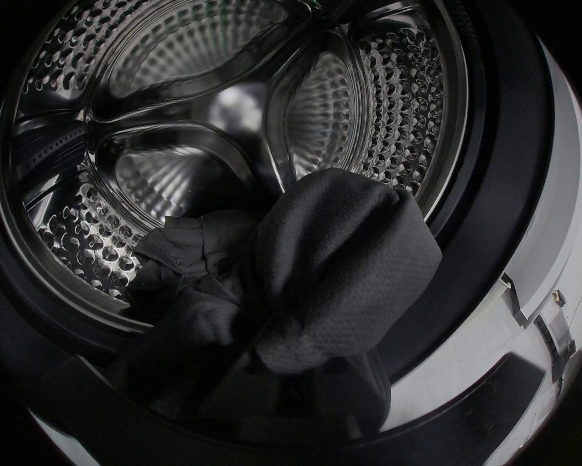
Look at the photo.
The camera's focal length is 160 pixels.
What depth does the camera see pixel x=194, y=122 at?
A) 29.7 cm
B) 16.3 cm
B) 16.3 cm
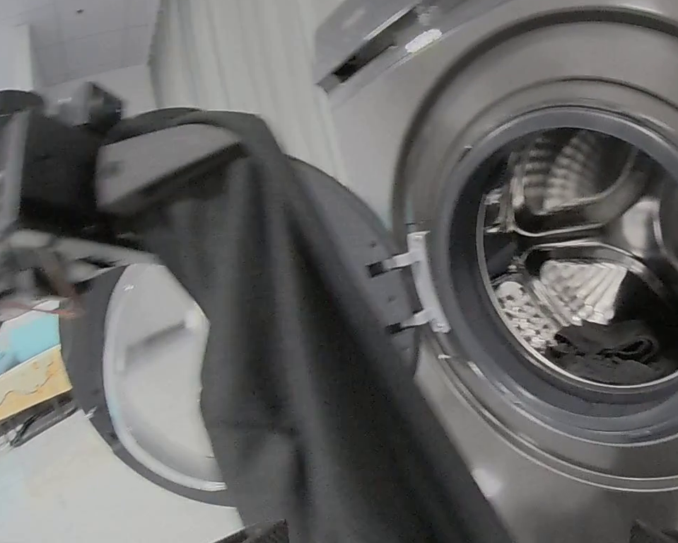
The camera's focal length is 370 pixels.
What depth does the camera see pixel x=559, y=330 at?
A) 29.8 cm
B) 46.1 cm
B) 46.1 cm
